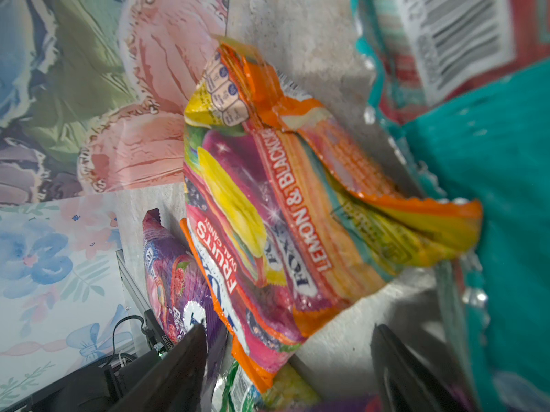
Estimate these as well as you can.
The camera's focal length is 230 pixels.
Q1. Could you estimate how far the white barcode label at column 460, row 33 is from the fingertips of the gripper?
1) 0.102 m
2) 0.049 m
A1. 1

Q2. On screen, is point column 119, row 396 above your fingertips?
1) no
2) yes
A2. 1

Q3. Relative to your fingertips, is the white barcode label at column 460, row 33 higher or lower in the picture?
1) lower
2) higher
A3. 2

